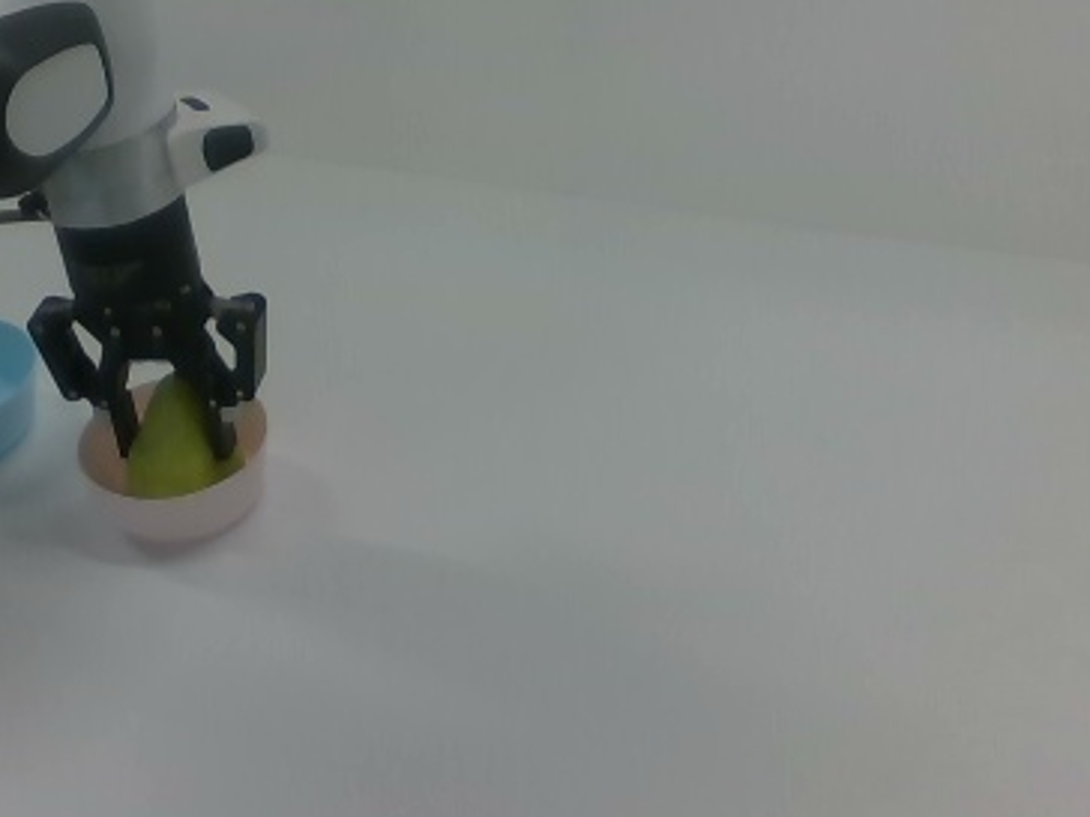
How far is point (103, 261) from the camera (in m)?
0.98
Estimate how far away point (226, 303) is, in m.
1.02
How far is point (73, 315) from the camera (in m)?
1.04
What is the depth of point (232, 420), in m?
1.06
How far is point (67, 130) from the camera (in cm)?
88.0
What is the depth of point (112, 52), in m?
0.92
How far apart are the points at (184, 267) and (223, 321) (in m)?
0.04
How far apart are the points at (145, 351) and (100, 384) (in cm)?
4.0
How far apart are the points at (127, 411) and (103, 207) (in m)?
0.17
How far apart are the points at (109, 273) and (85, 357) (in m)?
0.11
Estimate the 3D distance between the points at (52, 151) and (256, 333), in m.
0.20
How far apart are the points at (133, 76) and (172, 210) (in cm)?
8.7
